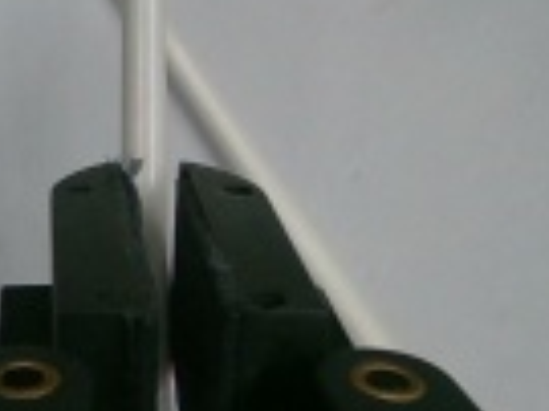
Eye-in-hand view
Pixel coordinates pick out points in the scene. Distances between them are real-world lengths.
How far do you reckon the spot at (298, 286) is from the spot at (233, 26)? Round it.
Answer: 0.12 metres
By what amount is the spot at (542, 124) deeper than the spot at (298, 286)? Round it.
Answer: 0.12 metres
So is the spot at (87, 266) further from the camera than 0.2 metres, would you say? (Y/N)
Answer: N
